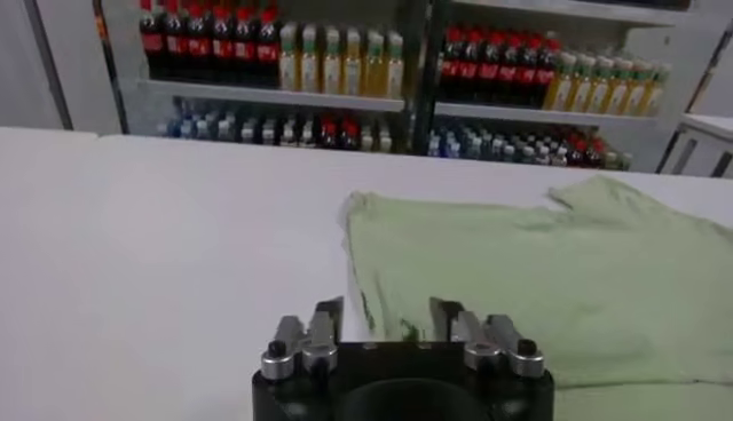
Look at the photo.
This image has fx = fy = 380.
(1) The spot at pixel (x=141, y=285) — depth (mm)? Leave out the unit.
Solution: 352
(2) how far is the spot at pixel (x=70, y=394) from the spot at pixel (x=621, y=68) in real life
Measure in mm. Leave out the unit.
Solution: 1703
(3) Which sits closer to the camera, the spot at pixel (x=538, y=319) or the spot at pixel (x=70, y=394), in this frame?
Solution: spot at pixel (x=70, y=394)
(4) I want to know how far the spot at pixel (x=633, y=140) is from the camera. Measure in mm. Leave out the unit.
Solution: 1615
(5) Estimate the distance between the camera and the spot at pixel (x=330, y=277). Measure in mm. Leave out the unit.
Solution: 389
(6) What's the z-distance of the spot at pixel (x=503, y=29) from the camera (mm)? Leave out the unit.
Solution: 1524
(7) Between the spot at pixel (x=503, y=29) and the spot at pixel (x=633, y=140), how far is it (mm)? Leave out the unit.
Solution: 743
(8) What distance separates the spot at pixel (x=621, y=68) from the camera (mm)? Leave out the unit.
Solution: 1353
